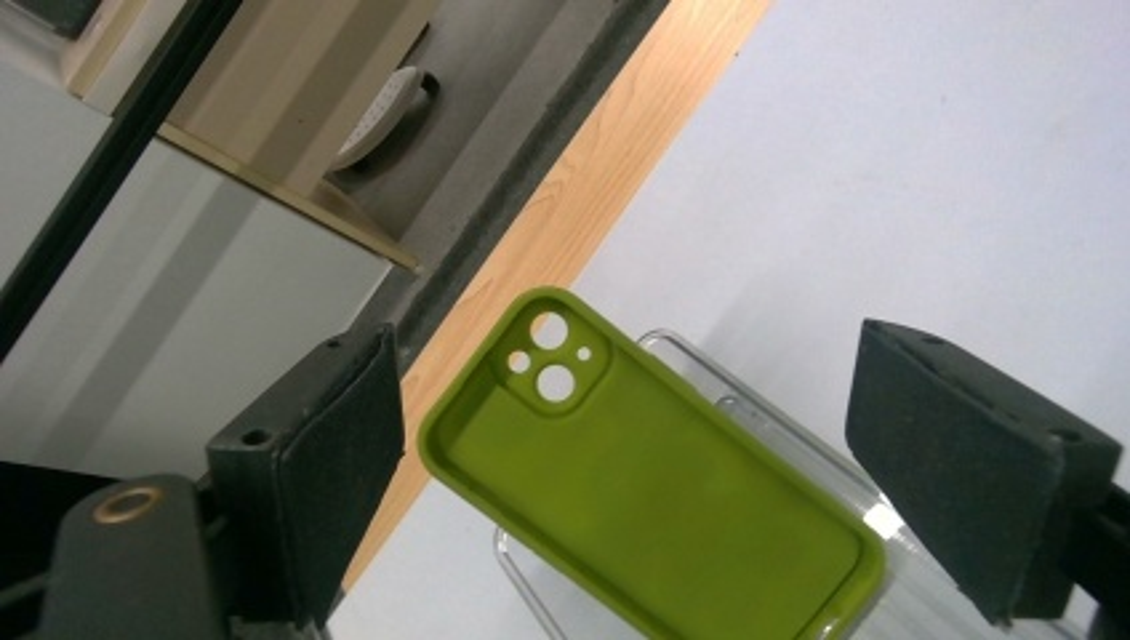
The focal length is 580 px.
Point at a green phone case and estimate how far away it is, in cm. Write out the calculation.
Position in the image: (640, 481)
Edges: (585, 589), (721, 411)
Apparent size = sqrt((721 - 585)**2 + (589 - 411)**2) = 224 px
Actual size ~ 7.5 cm
Depth = focal length * actual size / apparent size = 580 * 7.5 / 224 = 19.4 cm
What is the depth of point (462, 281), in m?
1.36
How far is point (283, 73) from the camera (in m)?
1.10
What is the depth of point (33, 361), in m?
1.05
